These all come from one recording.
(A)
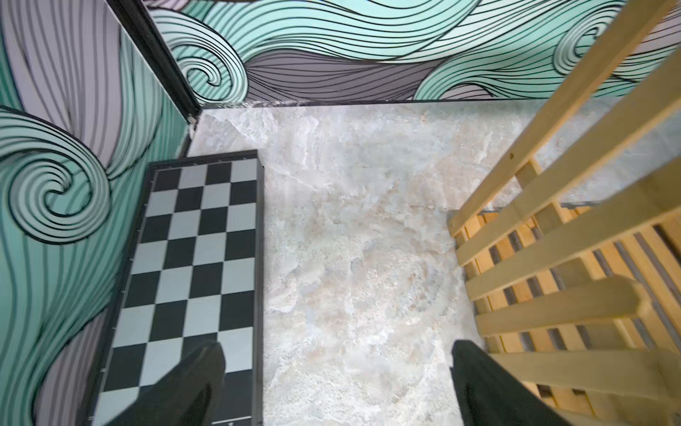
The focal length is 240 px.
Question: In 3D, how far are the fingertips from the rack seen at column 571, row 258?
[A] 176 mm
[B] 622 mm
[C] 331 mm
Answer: A

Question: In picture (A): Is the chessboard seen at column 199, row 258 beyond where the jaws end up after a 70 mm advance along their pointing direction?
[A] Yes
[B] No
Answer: A

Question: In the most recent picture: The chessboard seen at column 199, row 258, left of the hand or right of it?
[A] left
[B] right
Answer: A

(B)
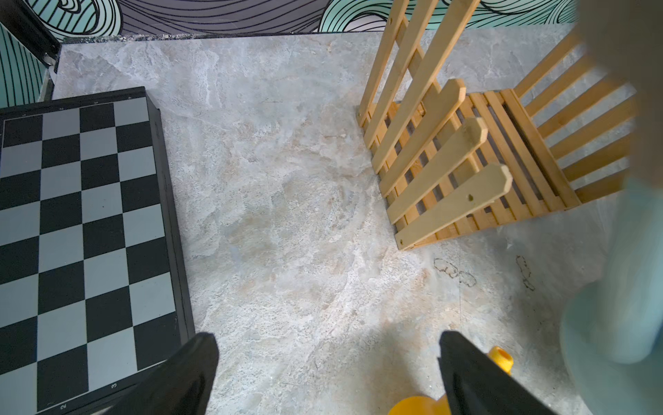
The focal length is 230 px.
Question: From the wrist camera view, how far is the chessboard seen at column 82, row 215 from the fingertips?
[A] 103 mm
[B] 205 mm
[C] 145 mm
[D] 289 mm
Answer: D

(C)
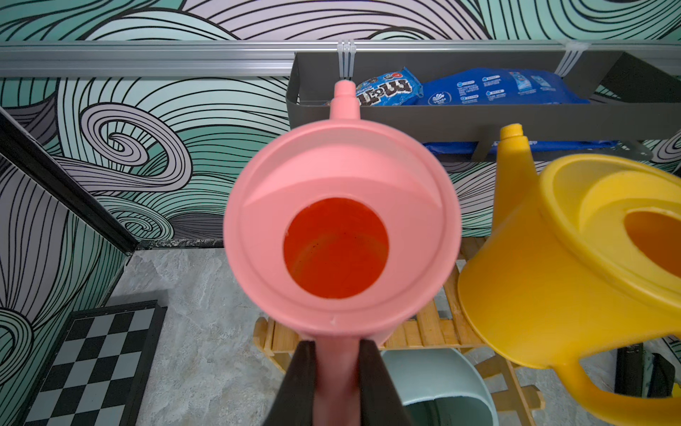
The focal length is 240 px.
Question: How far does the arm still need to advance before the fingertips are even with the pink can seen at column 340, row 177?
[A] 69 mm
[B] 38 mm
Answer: B

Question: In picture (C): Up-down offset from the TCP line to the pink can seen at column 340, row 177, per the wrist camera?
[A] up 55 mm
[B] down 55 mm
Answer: A

